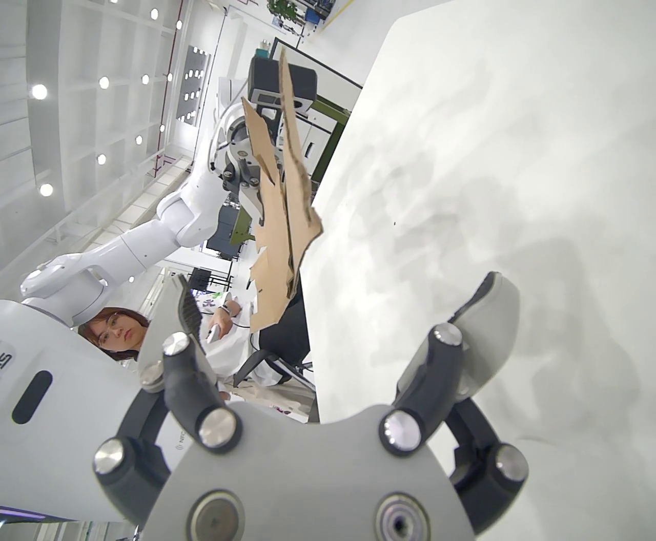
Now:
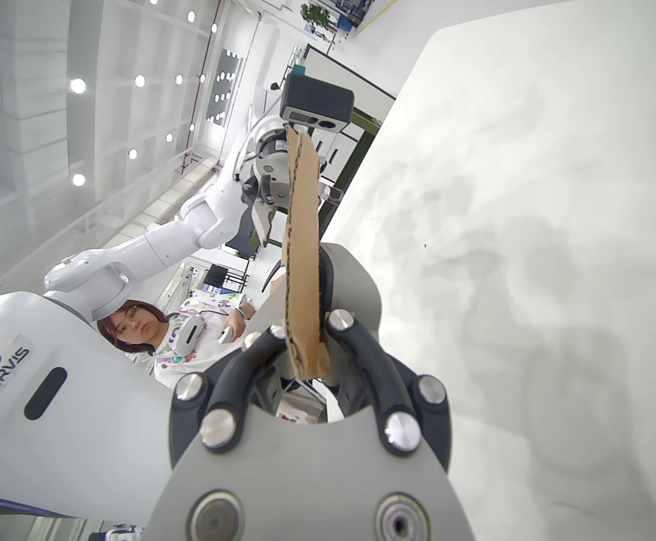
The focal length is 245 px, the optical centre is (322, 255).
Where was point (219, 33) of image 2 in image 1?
[184, 30]
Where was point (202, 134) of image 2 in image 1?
[174, 134]
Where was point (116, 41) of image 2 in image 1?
[77, 43]
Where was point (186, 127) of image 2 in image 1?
[156, 128]
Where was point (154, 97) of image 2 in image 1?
[120, 98]
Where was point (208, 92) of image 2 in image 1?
[177, 91]
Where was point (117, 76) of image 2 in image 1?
[80, 79]
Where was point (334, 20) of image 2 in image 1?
[301, 13]
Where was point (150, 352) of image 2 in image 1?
[136, 358]
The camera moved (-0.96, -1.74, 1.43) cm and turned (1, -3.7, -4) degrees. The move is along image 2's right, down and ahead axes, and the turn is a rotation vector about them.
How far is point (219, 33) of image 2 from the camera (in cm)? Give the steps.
In image 1: (184, 30)
Lens distortion: too large to triangulate
Depth by eye ≈ 480.4 cm
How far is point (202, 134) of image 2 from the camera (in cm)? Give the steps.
In image 1: (174, 134)
Lens distortion: small
Corrected for the turn = (174, 134) rotated by (-1, 3.7, 4) degrees = (204, 134)
Parallax in x = 204 - 202 = 2 px, too small to triangulate
Depth by eye ≈ 603.3 cm
